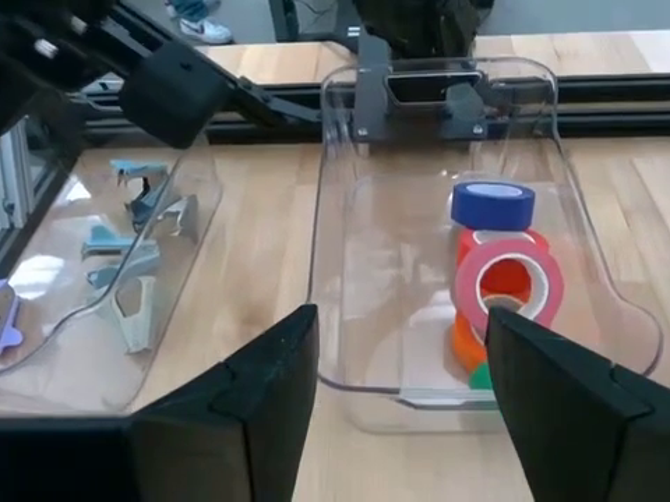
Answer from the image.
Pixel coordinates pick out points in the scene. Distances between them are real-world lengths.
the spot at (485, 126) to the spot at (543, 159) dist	63 mm
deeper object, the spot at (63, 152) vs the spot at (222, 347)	the spot at (63, 152)
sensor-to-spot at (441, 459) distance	270 mm
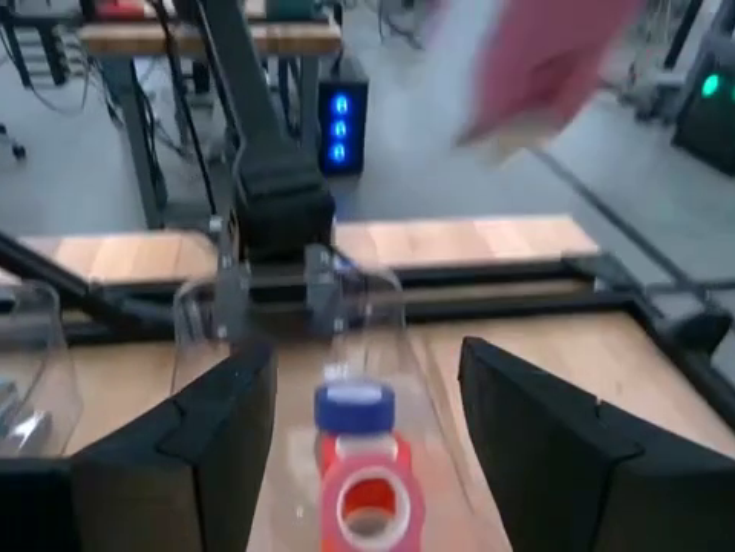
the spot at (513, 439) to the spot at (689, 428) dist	430 mm
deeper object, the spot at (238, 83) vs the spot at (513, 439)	the spot at (238, 83)
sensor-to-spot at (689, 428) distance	428 mm
